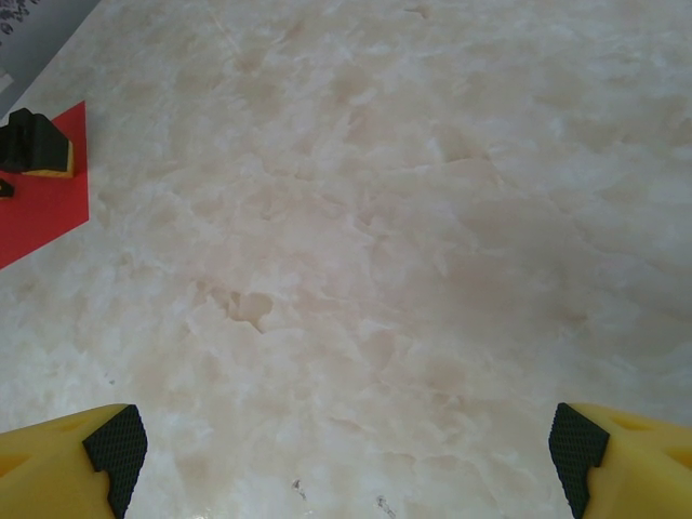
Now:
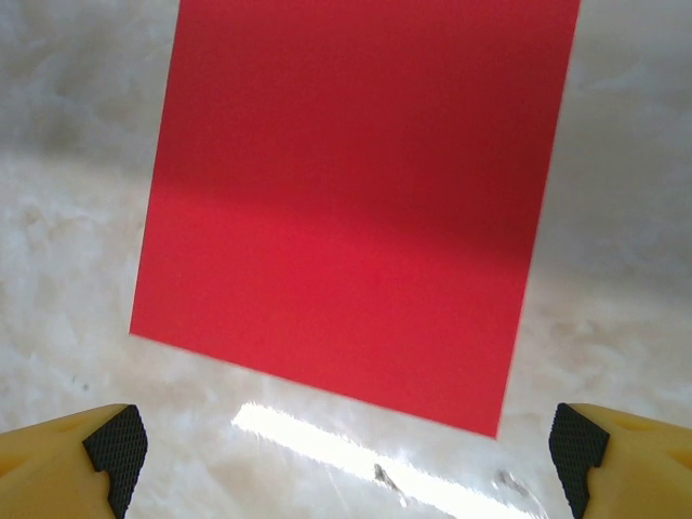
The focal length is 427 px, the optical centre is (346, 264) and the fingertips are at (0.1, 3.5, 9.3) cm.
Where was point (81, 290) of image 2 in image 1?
[137, 314]
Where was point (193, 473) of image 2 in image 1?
[163, 462]
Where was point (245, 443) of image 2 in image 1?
[211, 446]
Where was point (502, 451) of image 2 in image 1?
[385, 481]
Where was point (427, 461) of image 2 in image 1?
[332, 481]
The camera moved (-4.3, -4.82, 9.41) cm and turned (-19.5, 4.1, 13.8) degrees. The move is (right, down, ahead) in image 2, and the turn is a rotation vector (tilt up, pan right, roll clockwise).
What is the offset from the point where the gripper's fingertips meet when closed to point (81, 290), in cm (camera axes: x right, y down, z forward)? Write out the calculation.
In image 1: (137, 314)
Lens distortion: small
Without the rotation = (137, 314) rotated by (19.5, -4.1, -13.8) degrees = (99, 222)
Shift in y = 222 − 290 = -68 px
Pixels from centre = 222 − 264 = -42 px
Depth = (focal length × move down − pixels from centre × move ahead) / shift = (427 × (-4.82) − (-42) × 9.41) / (-68) = (-2058.14 − (-395.22)) / (-68) = -1662.92 / (-68) = 24.5 cm
Right of the camera ≈ -15.4 cm
Down from the camera ≈ 1.5 cm
Offset = (right, down, depth) − fingertips = (-15.4, 1.5, 24.5) − (0.1, 3.5, 9.3) = (-15.5, -2.0, 15.2) cm
Is that point where the fingertips would close? no
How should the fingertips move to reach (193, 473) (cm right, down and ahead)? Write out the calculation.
In image 1: (163, 462)
Lens distortion: small
Without the rotation = (163, 462) rotated by (19.5, -4.1, -13.8) degrees = (180, 346)
Shift in y = 346 − 473 = -127 px
Pixels from centre = 346 − 264 = 82 px
Depth = (focal length × move down − pixels from centre × move ahead) / shift = (427 × (-4.82) − 82 × 9.41) / (-127) = (-2058.14 − 771.62) / (-127) = -2829.76 / (-127) = 22.3 cm
Right of the camera = (x − centre x) × depth / focal length = (193 − 346) × 22.3 / 427 = -8.0 cm
Down from the camera = (y − centre y) × depth / focal length = (473 − 264) × 22.3 / 427 = 10.9 cm
Offset = (right, down, depth) − fingertips = (-8.0, 10.9, 22.3) − (0.1, 3.5, 9.3) = (-8.1, 7.4, 13.0) cm
Is that point where the fingertips would close? no
